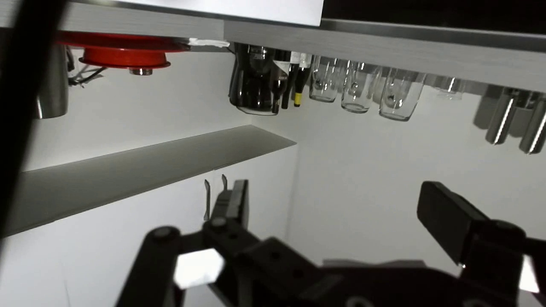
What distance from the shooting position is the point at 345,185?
1463 mm

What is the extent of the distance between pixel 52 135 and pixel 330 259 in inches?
51.19

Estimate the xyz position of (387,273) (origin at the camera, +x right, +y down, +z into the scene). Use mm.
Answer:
(34, 36, 93)

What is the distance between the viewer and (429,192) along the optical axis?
0.499ft

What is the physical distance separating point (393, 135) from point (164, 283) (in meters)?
1.323

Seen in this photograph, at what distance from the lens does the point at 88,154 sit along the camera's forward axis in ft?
3.489

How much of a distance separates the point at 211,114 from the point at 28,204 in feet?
2.516

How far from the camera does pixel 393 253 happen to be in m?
1.394

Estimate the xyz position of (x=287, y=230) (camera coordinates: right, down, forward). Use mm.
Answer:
(78, 420, 1719)

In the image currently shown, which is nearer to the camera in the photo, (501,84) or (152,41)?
(501,84)

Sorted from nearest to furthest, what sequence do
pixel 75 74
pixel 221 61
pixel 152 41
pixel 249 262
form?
pixel 249 262 → pixel 152 41 → pixel 75 74 → pixel 221 61

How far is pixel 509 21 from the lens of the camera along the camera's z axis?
1.169ft

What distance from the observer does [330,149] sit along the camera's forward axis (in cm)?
146.5

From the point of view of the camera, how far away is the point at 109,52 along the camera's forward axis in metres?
0.482

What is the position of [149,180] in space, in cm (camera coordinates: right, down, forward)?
(-40.2, 8.5, 102.3)

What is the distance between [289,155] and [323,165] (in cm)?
16.8

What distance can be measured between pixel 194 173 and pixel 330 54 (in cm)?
76.8

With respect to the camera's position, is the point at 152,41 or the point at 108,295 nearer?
the point at 152,41

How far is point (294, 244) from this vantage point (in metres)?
1.713

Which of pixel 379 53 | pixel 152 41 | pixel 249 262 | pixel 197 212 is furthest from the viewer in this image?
pixel 197 212

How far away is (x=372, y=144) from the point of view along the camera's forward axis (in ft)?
4.430

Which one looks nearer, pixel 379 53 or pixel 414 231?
pixel 379 53

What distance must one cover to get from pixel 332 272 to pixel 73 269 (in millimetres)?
1024
